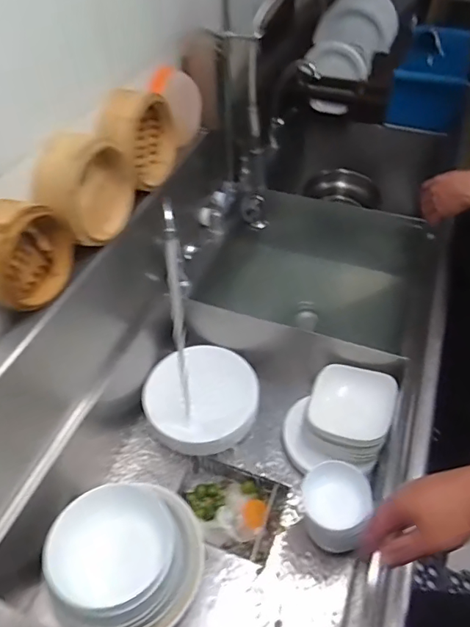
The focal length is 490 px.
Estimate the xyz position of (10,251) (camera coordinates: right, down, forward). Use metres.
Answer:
(-0.289, -0.080, 0.629)

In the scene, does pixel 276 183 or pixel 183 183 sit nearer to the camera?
pixel 183 183

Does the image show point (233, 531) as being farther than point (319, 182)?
No

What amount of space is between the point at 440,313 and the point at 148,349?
0.59m

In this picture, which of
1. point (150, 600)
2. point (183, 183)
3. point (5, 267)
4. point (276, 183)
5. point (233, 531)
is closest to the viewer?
point (5, 267)

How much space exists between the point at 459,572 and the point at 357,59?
57.14 inches

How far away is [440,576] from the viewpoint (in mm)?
1355

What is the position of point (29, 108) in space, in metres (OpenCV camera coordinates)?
(-0.280, -0.280, 0.667)

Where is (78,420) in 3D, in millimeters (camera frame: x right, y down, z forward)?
(-268, 183, 838)

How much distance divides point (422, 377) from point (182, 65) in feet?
2.48

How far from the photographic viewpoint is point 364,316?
1.35 meters

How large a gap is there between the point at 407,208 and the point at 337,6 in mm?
628

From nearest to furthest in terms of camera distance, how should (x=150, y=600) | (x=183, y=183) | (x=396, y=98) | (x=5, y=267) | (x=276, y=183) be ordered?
(x=5, y=267) < (x=150, y=600) < (x=183, y=183) < (x=396, y=98) < (x=276, y=183)

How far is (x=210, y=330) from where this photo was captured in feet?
3.48

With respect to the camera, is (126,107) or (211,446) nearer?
(126,107)

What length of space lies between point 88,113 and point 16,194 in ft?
0.70

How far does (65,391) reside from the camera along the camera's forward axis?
2.853 feet

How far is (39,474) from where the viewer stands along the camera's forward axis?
0.76m

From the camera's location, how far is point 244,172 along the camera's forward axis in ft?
4.11

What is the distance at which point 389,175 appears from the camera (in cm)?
150.8

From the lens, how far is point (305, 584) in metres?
0.83

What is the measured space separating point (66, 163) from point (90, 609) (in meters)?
0.63

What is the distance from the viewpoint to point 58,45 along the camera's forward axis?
27.35 inches
